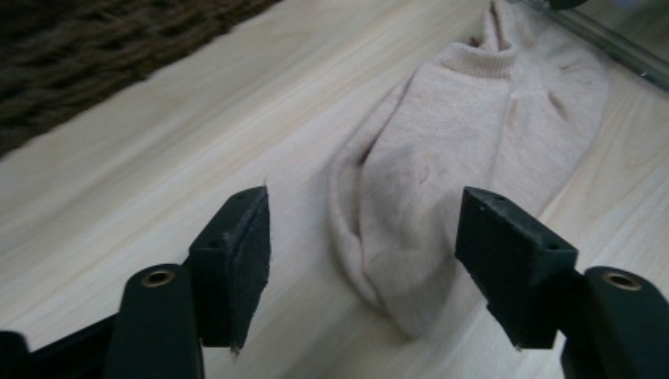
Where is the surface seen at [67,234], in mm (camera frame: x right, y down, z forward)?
(-103, 17, 131)

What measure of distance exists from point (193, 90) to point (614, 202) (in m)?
0.203

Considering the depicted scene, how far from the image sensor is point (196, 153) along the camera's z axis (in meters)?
0.151

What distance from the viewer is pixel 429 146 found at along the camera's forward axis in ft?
0.355

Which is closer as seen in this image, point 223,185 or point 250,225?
point 250,225

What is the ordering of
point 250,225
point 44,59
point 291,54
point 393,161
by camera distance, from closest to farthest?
point 250,225, point 393,161, point 44,59, point 291,54

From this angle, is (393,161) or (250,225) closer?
(250,225)

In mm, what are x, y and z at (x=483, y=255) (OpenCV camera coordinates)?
(36, 16, 83)

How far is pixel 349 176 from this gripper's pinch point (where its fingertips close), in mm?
19

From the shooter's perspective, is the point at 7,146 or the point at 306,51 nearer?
the point at 7,146

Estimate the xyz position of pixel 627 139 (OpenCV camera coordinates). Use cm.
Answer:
(14.6, -2.5, 17.0)

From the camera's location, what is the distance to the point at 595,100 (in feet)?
0.567

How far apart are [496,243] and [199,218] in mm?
109

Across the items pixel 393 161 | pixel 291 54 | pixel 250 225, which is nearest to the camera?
pixel 250 225

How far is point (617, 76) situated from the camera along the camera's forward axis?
19.1cm

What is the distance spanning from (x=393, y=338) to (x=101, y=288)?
106 millimetres

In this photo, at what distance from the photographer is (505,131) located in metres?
0.144

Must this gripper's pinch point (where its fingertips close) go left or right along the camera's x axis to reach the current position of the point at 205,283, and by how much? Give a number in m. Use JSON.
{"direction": "left", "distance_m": 0.035}

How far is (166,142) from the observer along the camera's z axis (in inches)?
6.02

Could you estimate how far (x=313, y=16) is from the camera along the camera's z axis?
0.200m

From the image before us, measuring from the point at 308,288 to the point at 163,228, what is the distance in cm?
6.2

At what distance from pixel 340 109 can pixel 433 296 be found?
0.103 metres

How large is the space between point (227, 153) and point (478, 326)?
0.403 ft

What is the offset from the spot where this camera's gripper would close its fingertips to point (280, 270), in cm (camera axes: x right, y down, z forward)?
(-3.0, 2.3, 1.6)

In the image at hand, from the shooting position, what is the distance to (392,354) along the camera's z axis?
0.118 metres

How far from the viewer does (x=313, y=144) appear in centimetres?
15.8

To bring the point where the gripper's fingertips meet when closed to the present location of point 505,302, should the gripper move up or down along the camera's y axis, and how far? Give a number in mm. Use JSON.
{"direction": "down", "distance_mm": 17}
